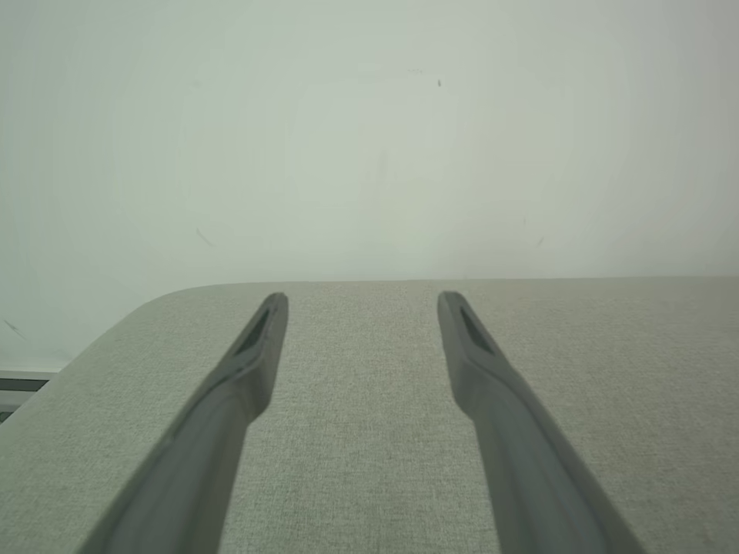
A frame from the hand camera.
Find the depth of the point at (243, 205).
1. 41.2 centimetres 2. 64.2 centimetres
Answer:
2
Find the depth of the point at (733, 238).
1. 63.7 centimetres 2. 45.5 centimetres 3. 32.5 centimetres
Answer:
1
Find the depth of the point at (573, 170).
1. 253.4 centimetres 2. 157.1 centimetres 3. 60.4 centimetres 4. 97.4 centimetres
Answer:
3
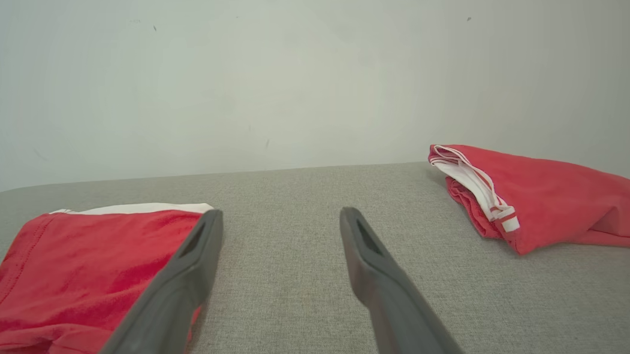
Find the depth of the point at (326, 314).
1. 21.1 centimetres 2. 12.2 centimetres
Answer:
1
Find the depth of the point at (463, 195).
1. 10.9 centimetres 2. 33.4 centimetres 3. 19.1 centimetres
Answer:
2
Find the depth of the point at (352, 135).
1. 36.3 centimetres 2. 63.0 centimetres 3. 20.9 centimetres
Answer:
2
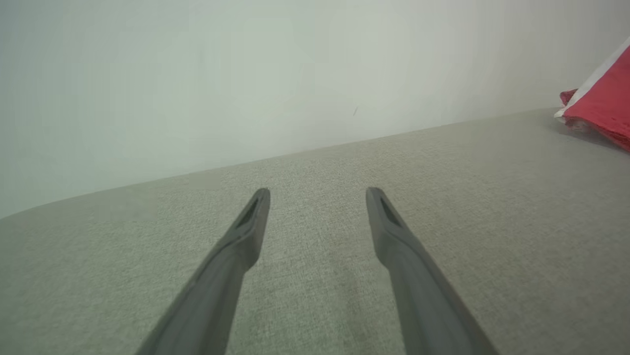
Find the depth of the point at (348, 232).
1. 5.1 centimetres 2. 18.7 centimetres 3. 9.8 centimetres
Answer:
2
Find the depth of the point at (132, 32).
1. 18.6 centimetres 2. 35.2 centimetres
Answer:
2
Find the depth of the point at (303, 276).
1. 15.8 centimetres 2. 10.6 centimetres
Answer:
1
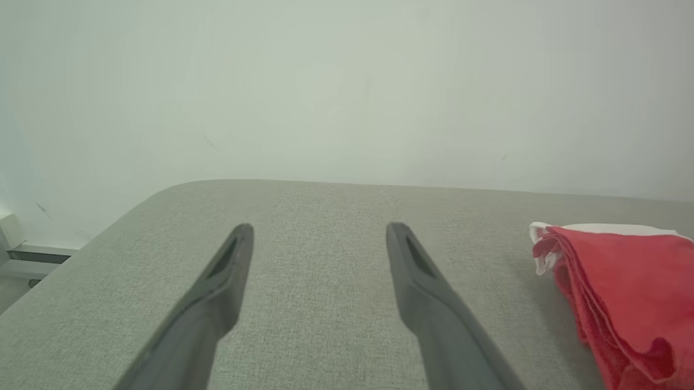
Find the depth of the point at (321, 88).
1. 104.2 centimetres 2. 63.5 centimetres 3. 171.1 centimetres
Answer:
2
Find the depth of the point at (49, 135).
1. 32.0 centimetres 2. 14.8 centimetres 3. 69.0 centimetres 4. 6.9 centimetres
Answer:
3
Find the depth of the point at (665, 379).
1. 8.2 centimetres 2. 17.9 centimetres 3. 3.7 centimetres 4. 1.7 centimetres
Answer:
2
